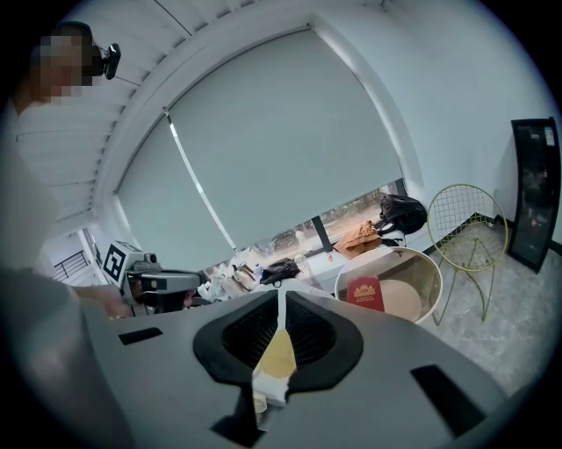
Of the book near [364, 292] and the spot at [299, 109], the more distant from the viewpoint is the spot at [299, 109].
In this photo, of the spot at [360, 238] and the spot at [191, 219], the one closer to the camera is the spot at [360, 238].
In camera coordinates, the spot at [208, 294] has a depth of 48.6 inches.
From where the picture was taken, the spot at [282, 167] is about 39.0 inches away.
Checking the spot at [205, 126] against the spot at [335, 235], the one with less depth is the spot at [205, 126].
distance from the spot at [282, 167] to the book near [364, 292] is roughly 39.2 inches
A string stretched from the spot at [205, 126] to the spot at [191, 219] would measure 35.8 inches.
distance from the spot at [299, 109] to the spot at [208, 294] is roughly 76.1 inches
